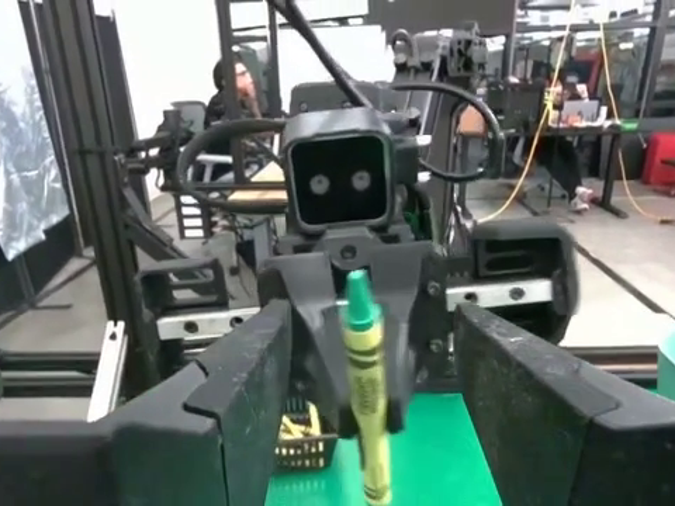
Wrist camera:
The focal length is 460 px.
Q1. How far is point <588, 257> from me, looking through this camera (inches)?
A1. 123 inches

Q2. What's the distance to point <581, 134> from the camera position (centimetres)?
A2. 347 centimetres

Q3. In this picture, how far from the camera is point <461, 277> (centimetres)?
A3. 20 centimetres

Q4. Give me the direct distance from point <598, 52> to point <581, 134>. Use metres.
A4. 0.79 metres

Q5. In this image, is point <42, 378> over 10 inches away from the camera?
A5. yes

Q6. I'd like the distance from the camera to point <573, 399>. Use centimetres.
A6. 6 centimetres

